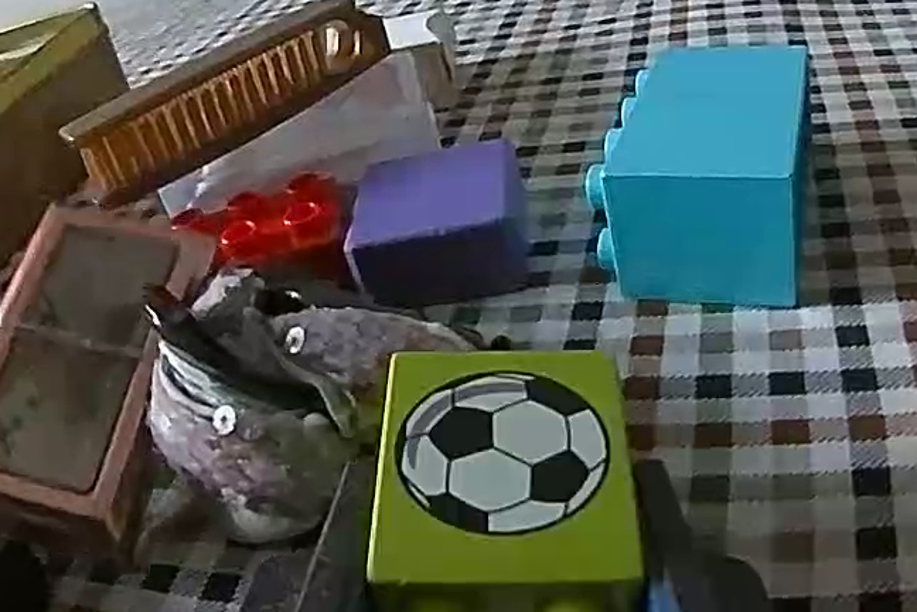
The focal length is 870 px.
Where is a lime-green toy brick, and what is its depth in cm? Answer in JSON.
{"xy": [507, 567], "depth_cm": 9.2}
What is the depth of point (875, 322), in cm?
15.9
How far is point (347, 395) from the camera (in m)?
0.13
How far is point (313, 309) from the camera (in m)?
0.15
